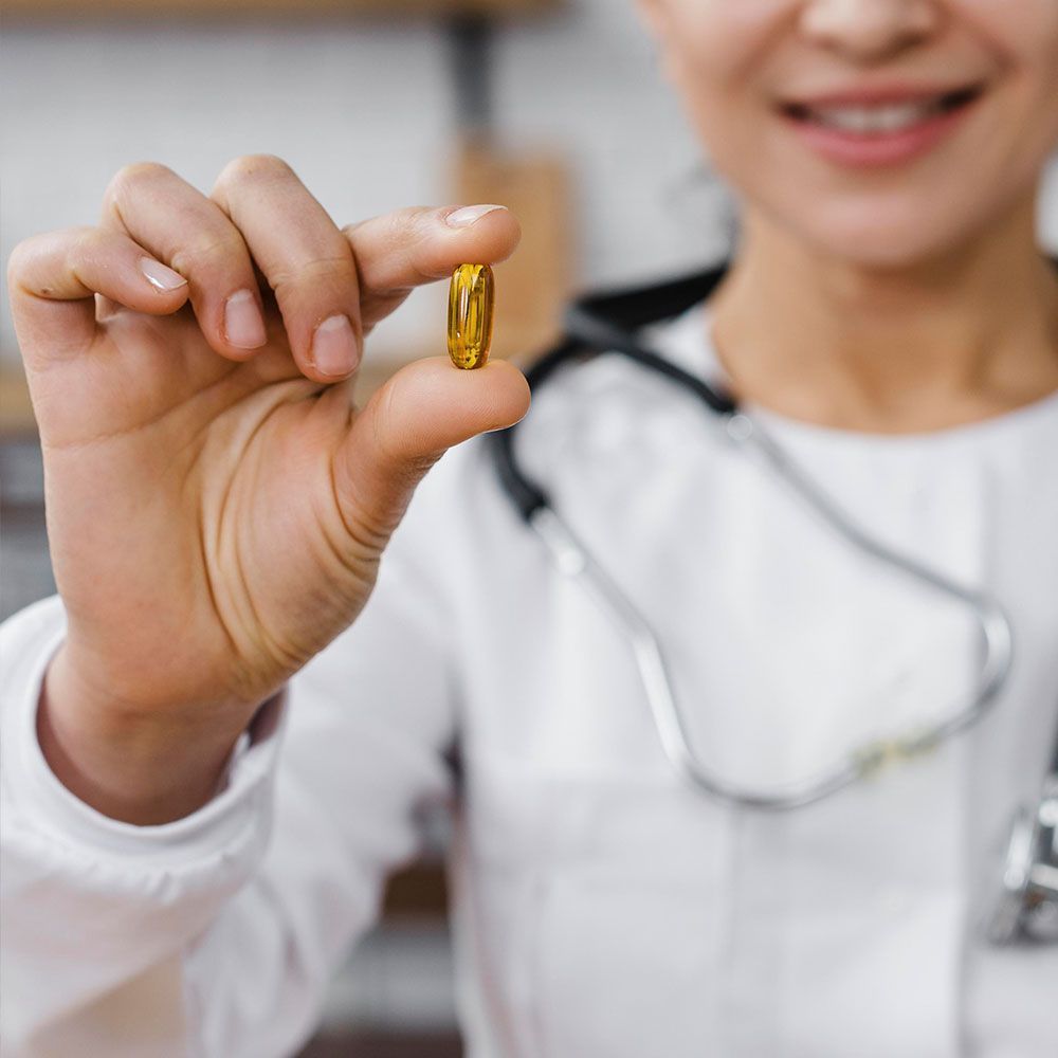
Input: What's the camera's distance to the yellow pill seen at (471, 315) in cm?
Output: 44.9 centimeters
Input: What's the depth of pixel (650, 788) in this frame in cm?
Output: 65.7 centimeters
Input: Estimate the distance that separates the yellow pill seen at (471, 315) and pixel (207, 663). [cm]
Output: 10.5 centimeters
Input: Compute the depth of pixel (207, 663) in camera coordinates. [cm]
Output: 49.0 centimeters
